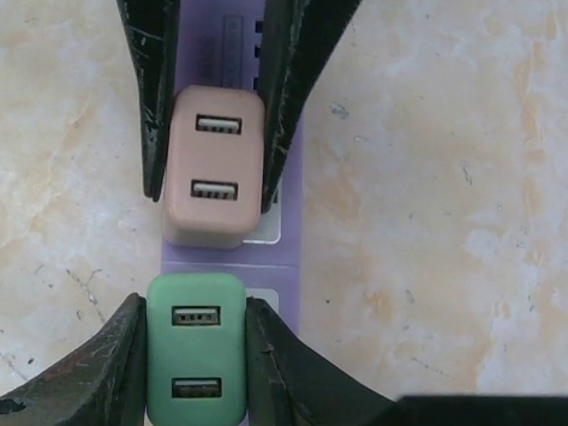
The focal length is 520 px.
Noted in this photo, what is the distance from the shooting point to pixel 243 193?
13.7 centimetres

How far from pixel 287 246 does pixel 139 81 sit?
0.10m

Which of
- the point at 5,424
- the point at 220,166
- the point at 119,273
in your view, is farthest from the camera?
the point at 119,273

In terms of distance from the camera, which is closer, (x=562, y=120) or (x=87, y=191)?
(x=87, y=191)

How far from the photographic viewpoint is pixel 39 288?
19.0 cm

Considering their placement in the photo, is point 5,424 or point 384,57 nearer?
point 5,424

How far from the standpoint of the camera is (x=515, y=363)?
0.24 meters

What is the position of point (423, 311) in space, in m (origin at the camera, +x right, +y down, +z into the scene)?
(0.059, 0.042, 0.230)

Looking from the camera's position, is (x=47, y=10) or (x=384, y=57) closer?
(x=47, y=10)

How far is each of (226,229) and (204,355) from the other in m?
0.03

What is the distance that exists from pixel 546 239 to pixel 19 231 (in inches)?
9.00

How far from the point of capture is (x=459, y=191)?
0.24 metres

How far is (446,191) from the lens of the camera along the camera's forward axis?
24.1cm

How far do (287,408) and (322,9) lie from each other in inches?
3.44

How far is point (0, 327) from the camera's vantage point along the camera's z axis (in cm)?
18.4

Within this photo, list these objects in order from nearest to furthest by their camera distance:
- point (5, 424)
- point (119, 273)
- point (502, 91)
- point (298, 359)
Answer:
point (5, 424), point (298, 359), point (119, 273), point (502, 91)

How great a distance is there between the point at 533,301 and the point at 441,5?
14.1 cm

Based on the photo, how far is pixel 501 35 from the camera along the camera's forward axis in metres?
0.26

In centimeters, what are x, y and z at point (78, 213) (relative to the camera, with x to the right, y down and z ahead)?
(-8.2, 0.0, 19.8)

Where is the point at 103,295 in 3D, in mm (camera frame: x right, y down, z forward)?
(-71, 32, 196)

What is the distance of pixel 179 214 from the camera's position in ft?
0.43

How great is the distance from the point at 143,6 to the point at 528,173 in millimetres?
199

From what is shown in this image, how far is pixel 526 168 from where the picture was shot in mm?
253
